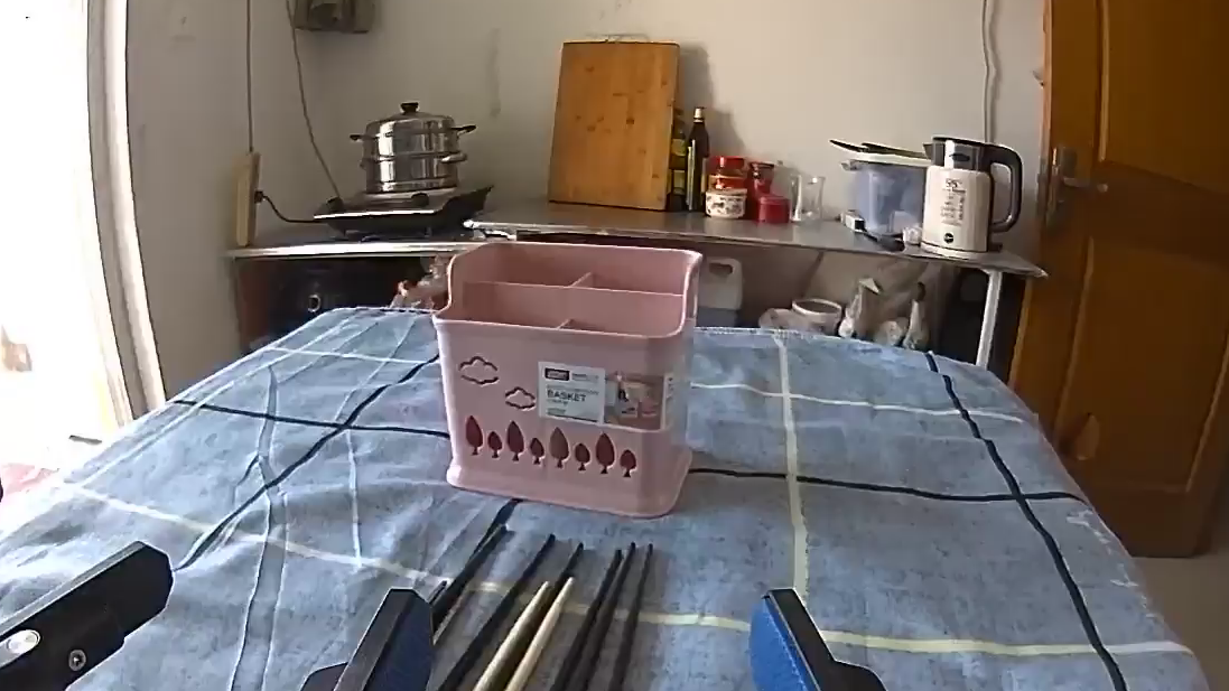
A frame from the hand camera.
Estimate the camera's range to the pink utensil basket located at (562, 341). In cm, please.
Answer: approximately 36.9 cm
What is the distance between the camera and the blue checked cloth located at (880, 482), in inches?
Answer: approximately 16.6 in
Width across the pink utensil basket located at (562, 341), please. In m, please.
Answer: approximately 0.145 m
